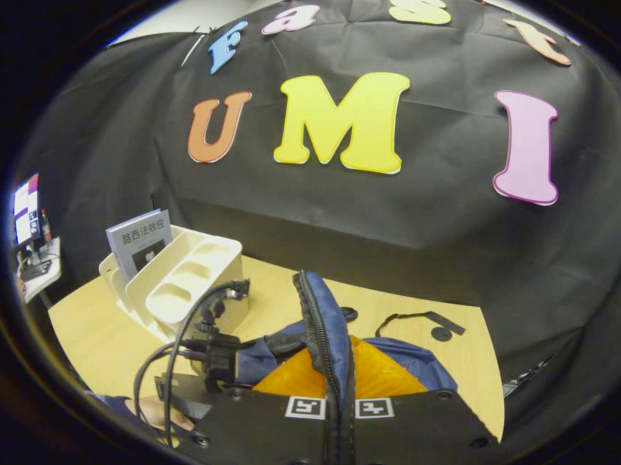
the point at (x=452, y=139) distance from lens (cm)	38.8
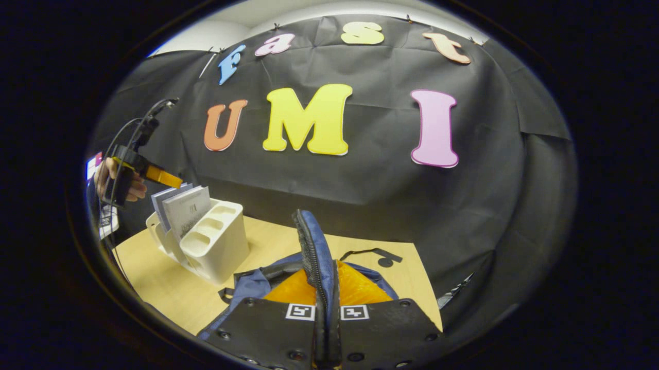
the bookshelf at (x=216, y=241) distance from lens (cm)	31.6
